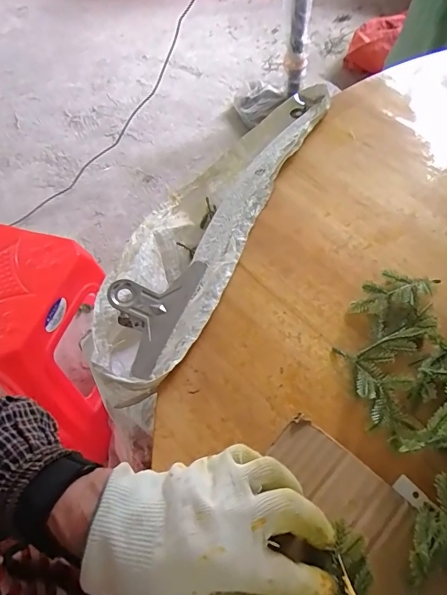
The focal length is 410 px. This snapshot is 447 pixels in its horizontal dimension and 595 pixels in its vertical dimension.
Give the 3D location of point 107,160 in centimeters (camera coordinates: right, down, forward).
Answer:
(-44.5, -52.7, 158.0)

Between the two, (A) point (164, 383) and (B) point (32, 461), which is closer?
(B) point (32, 461)

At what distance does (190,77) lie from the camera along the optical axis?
6.333ft

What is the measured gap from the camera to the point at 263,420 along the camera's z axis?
1.052ft

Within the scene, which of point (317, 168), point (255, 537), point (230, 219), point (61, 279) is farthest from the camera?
point (61, 279)

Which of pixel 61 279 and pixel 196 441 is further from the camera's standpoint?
pixel 61 279

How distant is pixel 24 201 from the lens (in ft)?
5.091

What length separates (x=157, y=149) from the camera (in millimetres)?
1720

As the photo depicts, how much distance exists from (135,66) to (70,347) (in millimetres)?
1599

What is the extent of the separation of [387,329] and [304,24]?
1562 millimetres

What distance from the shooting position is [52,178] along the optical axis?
62.27 inches

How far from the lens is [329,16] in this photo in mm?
2250

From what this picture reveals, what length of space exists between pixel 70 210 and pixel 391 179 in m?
1.312

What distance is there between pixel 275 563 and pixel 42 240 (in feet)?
2.455

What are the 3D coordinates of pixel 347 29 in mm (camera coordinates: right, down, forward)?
(683, -1474, 2262)

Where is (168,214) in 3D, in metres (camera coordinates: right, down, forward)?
(-0.081, -0.122, 0.601)

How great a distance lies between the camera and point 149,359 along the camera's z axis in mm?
351

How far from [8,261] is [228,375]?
62.7 centimetres

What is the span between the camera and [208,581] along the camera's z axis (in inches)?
8.79

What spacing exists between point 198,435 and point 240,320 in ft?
0.348

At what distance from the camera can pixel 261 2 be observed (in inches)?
95.69

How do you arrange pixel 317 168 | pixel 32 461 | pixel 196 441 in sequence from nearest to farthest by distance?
pixel 32 461
pixel 196 441
pixel 317 168

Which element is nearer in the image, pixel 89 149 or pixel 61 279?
pixel 61 279
